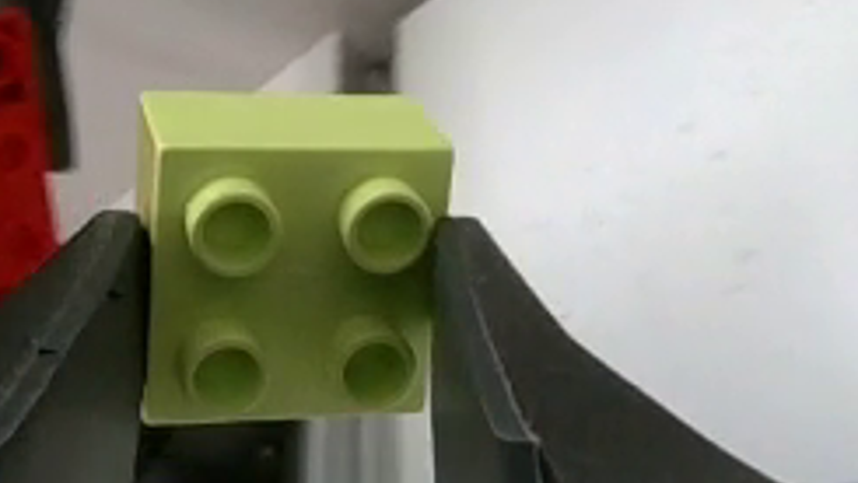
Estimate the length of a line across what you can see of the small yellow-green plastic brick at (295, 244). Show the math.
Actual size: about 3.5 cm
Endpoints: (295, 96), (295, 418)
Size in the image = 418 - 96 = 322 px
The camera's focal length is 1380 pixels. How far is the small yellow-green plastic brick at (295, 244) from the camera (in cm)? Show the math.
Distance = focal length * actual size / size in the image = 1380 * 3.5 / 322 = 15.0 cm
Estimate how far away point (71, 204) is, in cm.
93.3
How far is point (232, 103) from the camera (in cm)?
15.3
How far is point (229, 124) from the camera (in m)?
0.147
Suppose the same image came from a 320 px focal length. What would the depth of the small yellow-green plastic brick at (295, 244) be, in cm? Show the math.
Distance = focal length * actual size / size in the image = 320 * 3.5 / 322 = 3.5 cm
